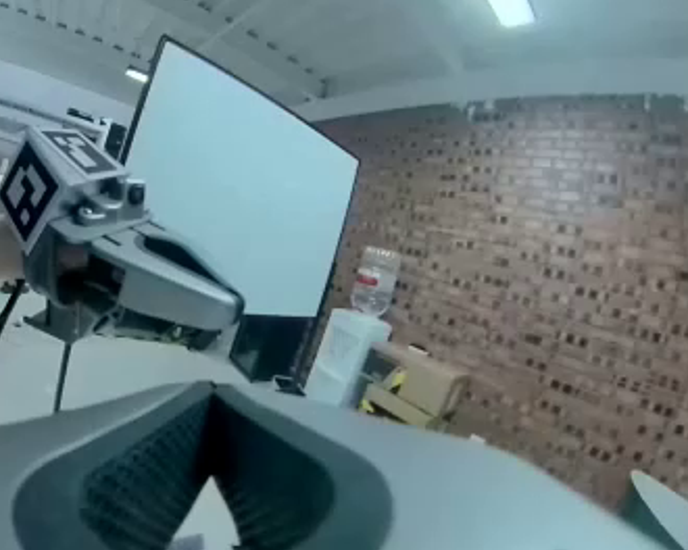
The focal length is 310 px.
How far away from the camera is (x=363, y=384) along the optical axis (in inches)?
83.30

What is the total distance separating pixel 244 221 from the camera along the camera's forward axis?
1166mm

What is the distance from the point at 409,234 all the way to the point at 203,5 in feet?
8.210

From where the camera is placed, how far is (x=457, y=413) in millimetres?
2014

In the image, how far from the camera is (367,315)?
85.03 inches

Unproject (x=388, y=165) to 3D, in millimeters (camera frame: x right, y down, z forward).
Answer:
(391, -856, 2541)

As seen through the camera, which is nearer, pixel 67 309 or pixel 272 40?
pixel 67 309

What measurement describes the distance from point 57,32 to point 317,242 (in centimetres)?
384.0

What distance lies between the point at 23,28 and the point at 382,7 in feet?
12.468

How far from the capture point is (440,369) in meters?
1.854

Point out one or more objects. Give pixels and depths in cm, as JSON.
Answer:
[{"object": "big white panel", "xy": [238, 201], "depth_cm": 111.1}]

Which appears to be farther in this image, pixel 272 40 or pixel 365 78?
pixel 365 78

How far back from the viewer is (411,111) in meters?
2.455

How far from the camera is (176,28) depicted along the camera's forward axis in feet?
6.765

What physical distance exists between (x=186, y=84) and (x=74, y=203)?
92.7 centimetres

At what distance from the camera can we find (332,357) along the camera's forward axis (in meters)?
2.154

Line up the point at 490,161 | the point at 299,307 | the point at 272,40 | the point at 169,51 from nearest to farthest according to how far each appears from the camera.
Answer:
the point at 169,51, the point at 299,307, the point at 490,161, the point at 272,40

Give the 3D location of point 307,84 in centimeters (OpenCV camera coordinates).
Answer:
(-26.0, -195.9, 293.1)
